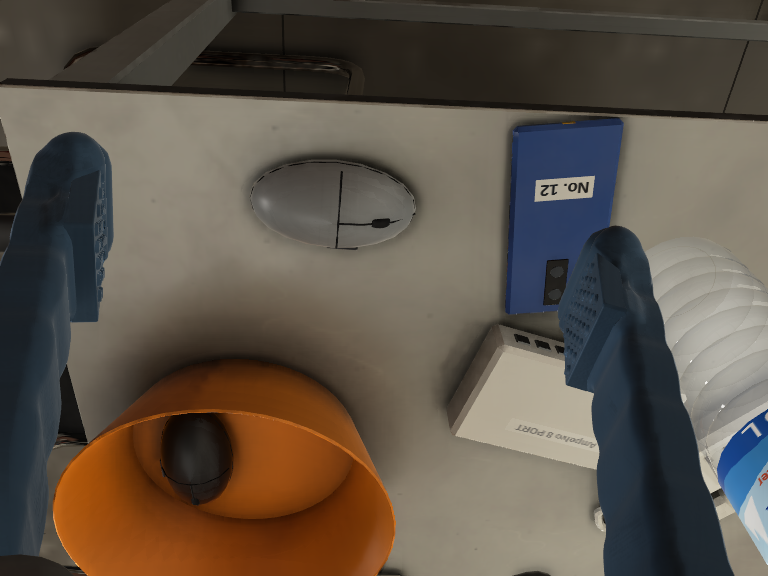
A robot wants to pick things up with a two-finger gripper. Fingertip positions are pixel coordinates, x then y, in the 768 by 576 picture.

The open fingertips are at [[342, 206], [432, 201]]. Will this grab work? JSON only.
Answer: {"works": false, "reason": "finger_hits_object"}

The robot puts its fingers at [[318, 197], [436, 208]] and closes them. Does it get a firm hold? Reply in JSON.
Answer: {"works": false, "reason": "finger_hits_object"}

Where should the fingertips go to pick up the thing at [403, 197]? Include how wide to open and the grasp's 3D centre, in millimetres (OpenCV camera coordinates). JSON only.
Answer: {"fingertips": [[315, 251], [348, 139]], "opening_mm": 86, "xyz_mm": [-36, -61, 434]}

